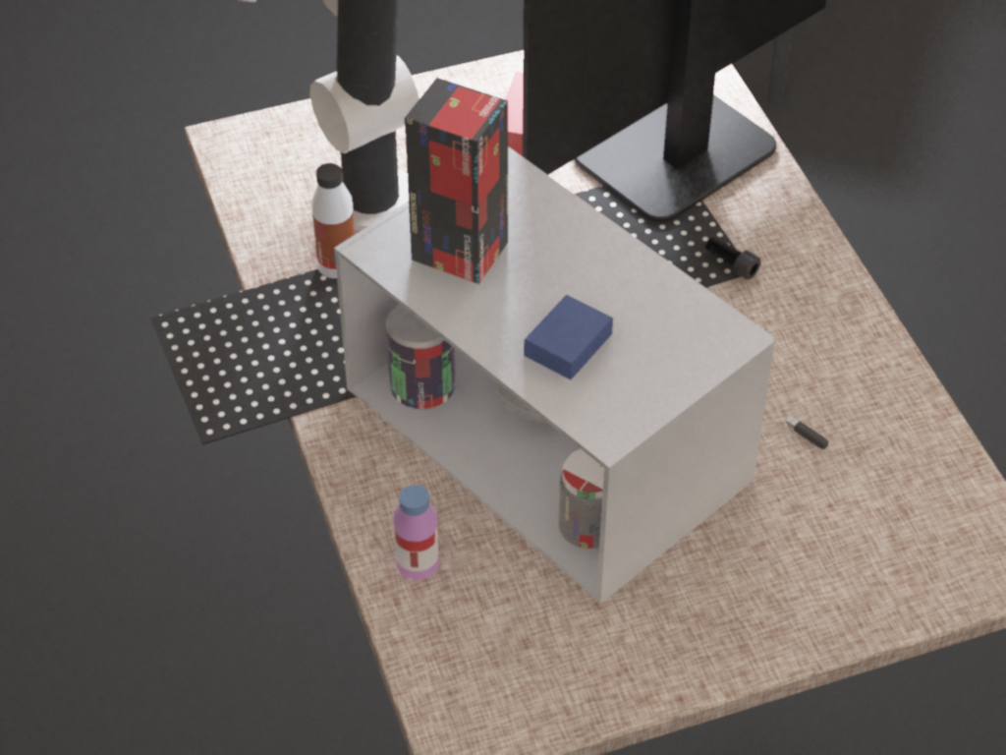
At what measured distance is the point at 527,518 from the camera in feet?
6.921

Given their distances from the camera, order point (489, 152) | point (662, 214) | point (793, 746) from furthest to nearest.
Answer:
point (793, 746) > point (662, 214) > point (489, 152)

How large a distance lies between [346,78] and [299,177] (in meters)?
0.278

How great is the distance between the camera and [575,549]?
208.3cm

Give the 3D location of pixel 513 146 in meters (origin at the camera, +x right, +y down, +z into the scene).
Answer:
(0.013, -0.285, 2.454)

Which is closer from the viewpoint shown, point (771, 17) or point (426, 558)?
point (426, 558)

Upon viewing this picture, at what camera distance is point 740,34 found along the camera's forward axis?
2.428 m

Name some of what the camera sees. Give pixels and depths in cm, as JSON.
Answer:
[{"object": "bottle", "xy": [330, 216], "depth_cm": 227.5}]

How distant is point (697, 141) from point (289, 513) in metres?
0.903

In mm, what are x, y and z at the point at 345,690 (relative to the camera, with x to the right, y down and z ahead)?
(-219, 435, 2759)

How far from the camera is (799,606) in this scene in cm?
204.6

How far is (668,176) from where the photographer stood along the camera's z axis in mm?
2453

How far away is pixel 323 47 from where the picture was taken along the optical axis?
3.671m

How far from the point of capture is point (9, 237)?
334.5 cm

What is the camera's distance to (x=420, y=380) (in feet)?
7.110

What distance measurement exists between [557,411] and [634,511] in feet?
0.450

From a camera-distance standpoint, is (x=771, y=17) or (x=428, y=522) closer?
(x=428, y=522)

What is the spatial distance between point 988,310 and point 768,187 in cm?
91.3
